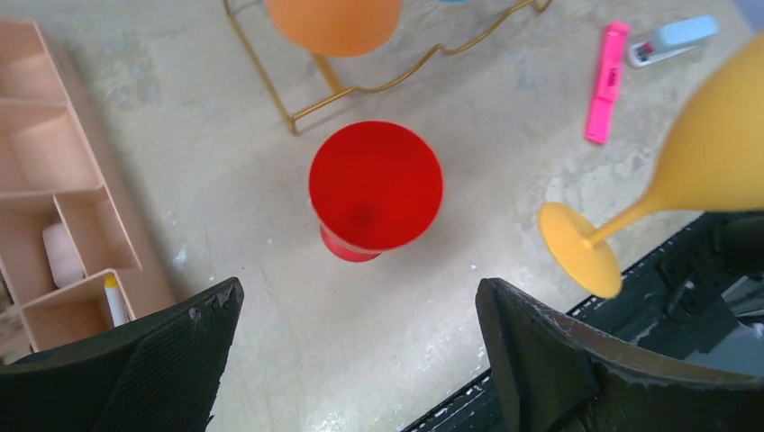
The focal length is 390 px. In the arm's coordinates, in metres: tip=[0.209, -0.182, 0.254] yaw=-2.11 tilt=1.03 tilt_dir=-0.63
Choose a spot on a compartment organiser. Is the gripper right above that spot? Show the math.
Compartment organiser: pixel (46, 161)
Going straight down, the gripper lands at: (339, 290)
Error right in the image ≈ -0.259 m
Error up in the image ≈ 0.107 m
Image right, in the arm's axes = (cos(yaw), sin(yaw)) = (cos(-2.11), sin(-2.11)) = (-0.513, -0.858)
Image up, in the arm's axes = (-sin(yaw), cos(yaw)) = (0.858, -0.513)
Move = error right × image right + error up × image up = -0.259 × (-0.513, -0.858) + 0.107 × (0.858, -0.513) = (0.225, 0.167) m
New position = tip + move = (0.209, -0.182) + (0.225, 0.167) = (0.434, -0.015) m
Distance to move = √(0.225² + 0.167²) = 0.280 m
Lined up (within 0.02 m)? 0.280 ≥ 0.02, so no
